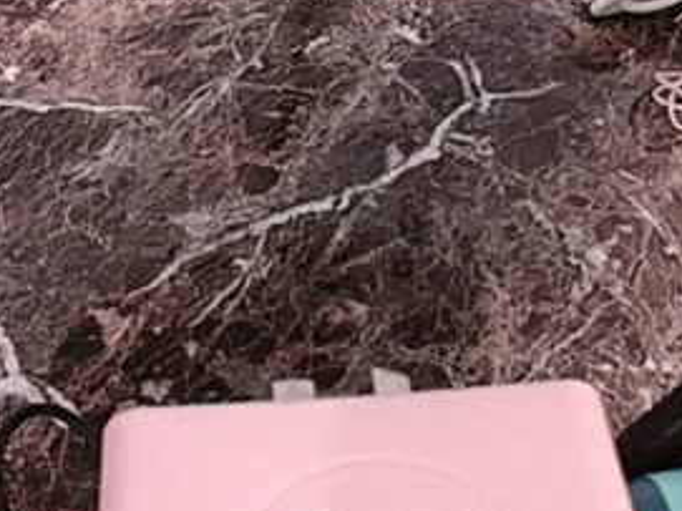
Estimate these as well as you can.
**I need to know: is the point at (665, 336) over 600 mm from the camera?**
No.

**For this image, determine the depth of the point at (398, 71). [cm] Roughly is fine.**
Around 39 cm.

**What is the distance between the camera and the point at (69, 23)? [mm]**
Around 364 mm.

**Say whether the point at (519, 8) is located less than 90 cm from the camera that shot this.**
Yes.

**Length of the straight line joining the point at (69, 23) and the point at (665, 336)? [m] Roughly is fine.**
Around 0.29 m.

